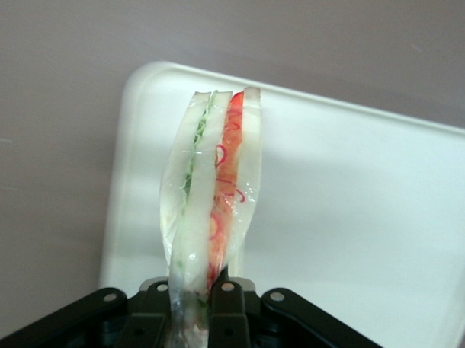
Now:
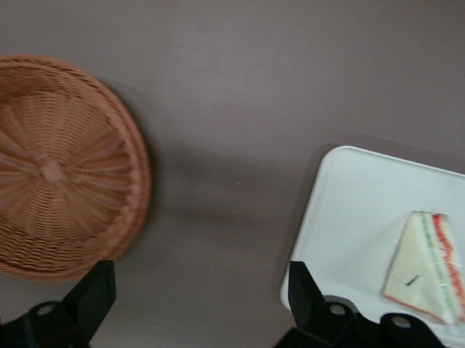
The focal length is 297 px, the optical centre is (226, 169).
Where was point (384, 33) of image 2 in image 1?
out of view
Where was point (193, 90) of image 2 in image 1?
out of view
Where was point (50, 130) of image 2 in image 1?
out of view
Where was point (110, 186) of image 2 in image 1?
out of view
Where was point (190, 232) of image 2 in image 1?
out of view
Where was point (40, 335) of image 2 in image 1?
on the gripper
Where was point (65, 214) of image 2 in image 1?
out of view
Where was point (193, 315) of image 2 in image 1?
out of view
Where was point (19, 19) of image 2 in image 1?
out of view
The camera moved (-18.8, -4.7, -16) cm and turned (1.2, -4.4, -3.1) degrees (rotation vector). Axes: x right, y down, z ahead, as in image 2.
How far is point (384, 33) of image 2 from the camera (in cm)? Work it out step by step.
Match in image 1: out of view, so can't triangulate
Depth by eye: about 38.1 cm
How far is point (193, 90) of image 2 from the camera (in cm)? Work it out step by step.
Match in image 1: out of view, so can't triangulate
Depth by eye: about 39.9 cm
